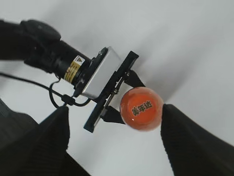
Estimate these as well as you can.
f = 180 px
[request] How far is the cap at 141,108 beyond where the jaws currently end, along the gripper axis? Tell me briefly.
[reply] 5.3 centimeters ahead.
[request] Left/right offset of the cap at 141,108 with respect to the end effector? Tell me briefly.
[reply] Maybe 2.7 centimeters right.
